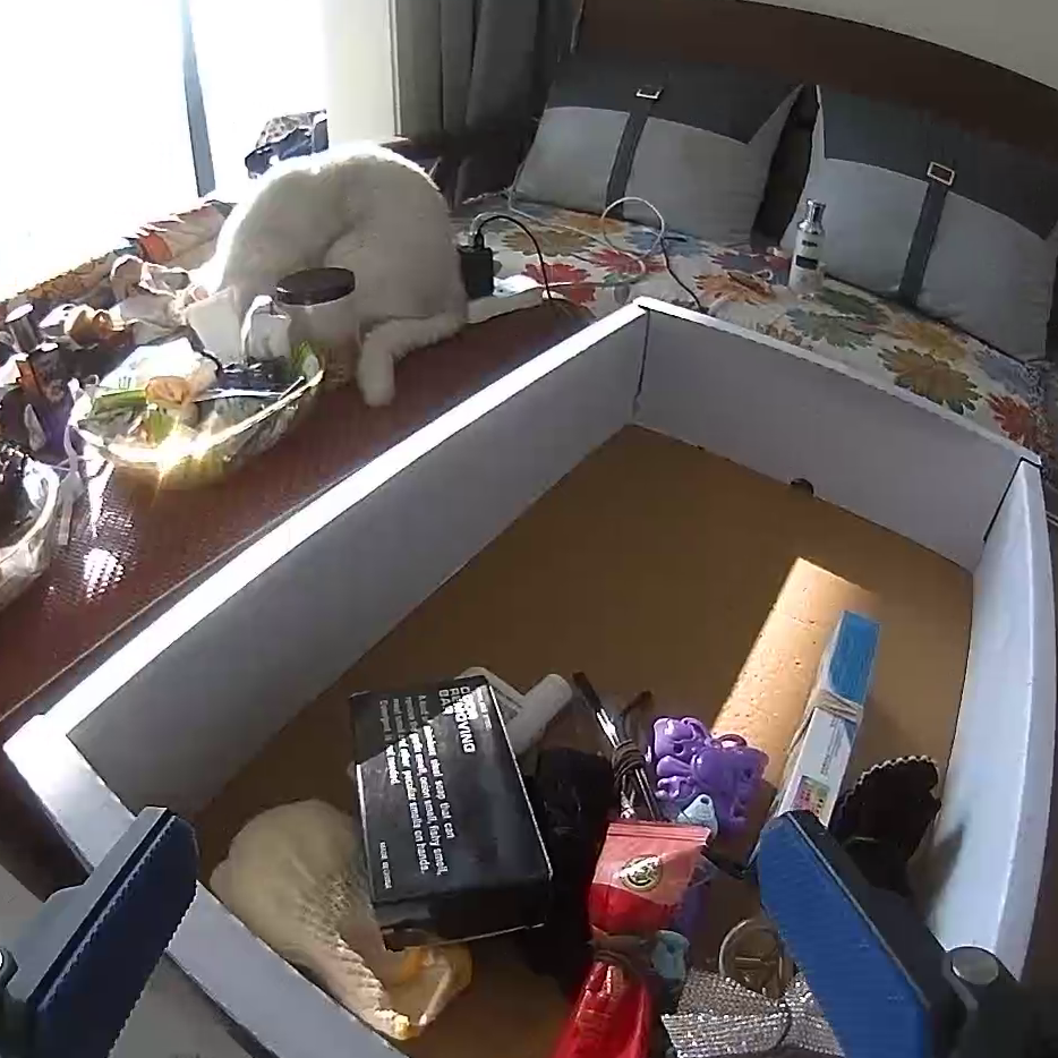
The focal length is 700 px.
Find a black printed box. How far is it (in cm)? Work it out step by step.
Position in the image: (448, 809)
Edges: (358, 829), (527, 795)
Span in the image = sqrt((527 - 358)^2 + (829 - 795)^2) = 172 px
Real span: about 5.9 cm
Distance = focal length * real span / span in the image = 700 * 5.9 / 172 = 24.0 cm
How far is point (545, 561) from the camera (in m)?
0.407
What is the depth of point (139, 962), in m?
0.082
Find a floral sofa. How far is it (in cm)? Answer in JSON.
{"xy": [941, 333], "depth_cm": 92.8}
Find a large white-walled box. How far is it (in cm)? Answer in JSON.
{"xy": [306, 560], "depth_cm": 28.5}
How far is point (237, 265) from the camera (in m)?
0.688
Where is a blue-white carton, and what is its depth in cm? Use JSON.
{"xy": [828, 718], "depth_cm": 27.3}
